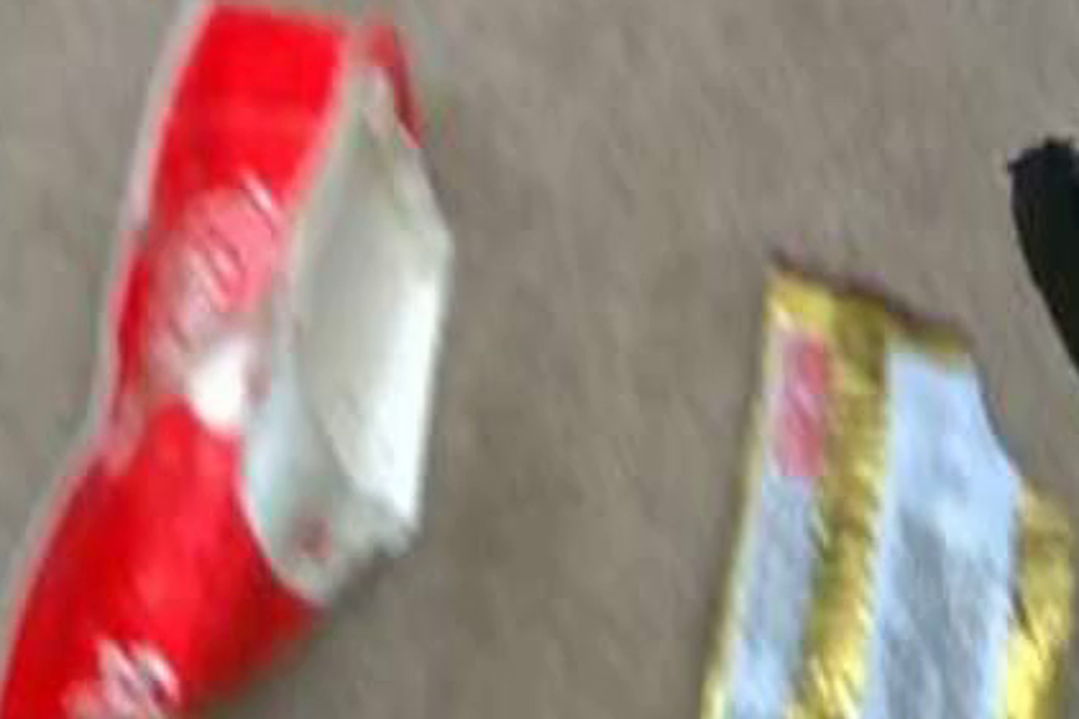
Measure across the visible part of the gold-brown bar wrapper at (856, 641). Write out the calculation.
Real size ≈ 7.5 cm
Edge pixels: (720, 619), (1061, 674)
Size in the image = sqrt((1061 - 720)^2 + (674 - 619)^2) = 345 px
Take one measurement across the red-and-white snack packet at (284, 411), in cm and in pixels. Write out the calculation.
Real size ≈ 8.6 cm
Edge pixels: (103, 361), (426, 450)
Size in the image = sqrt((426 - 103)^2 + (450 - 361)^2) = 335 px
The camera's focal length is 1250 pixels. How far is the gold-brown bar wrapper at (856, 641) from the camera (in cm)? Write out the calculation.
Distance from the camera = focal length * real size / size in the image = 1250 * 7.5 / 345 = 27.2 cm
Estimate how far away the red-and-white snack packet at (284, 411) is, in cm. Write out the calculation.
Distance from the camera = focal length * real size / size in the image = 1250 * 8.6 / 335 = 32.1 cm
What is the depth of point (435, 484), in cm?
32.0
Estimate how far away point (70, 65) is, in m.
0.40
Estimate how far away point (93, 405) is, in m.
0.34
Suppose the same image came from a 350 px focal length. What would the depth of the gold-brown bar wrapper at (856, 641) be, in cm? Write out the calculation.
Distance from the camera = focal length * real size / size in the image = 350 * 7.5 / 345 = 7.6 cm
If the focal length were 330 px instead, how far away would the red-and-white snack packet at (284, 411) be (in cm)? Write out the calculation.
Distance from the camera = focal length * real size / size in the image = 330 * 8.6 / 335 = 8.5 cm
